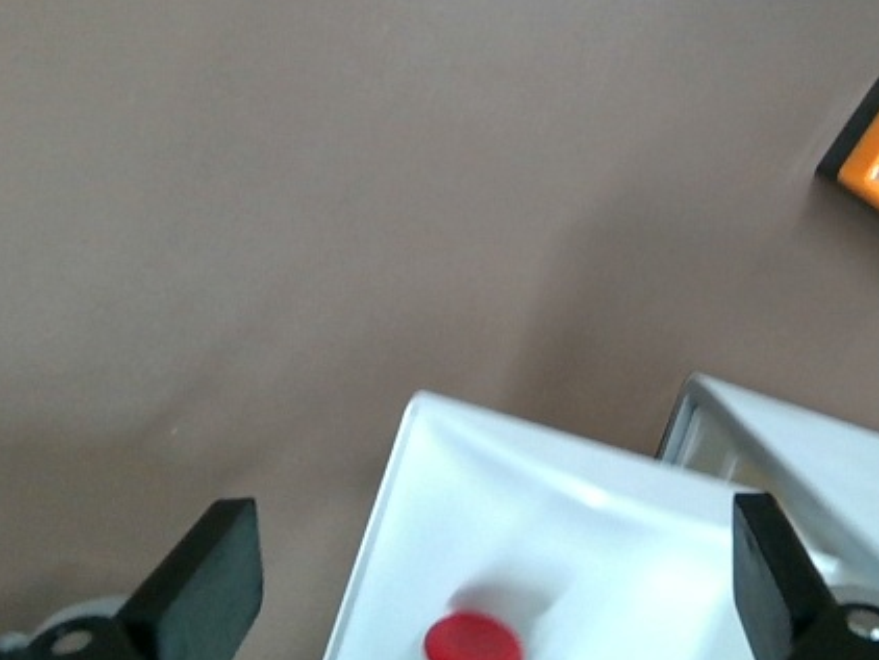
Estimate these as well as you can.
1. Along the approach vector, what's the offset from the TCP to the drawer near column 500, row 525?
14.6 centimeters.
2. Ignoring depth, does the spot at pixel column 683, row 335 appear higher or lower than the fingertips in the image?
Higher.
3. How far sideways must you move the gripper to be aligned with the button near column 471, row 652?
Left: 1.7 centimeters.
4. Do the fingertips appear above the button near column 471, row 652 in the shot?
Yes.
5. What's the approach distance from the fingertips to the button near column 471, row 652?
12.6 centimeters.
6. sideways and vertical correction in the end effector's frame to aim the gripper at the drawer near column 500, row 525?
Left: 0.7 centimeters; down: 8.0 centimeters.
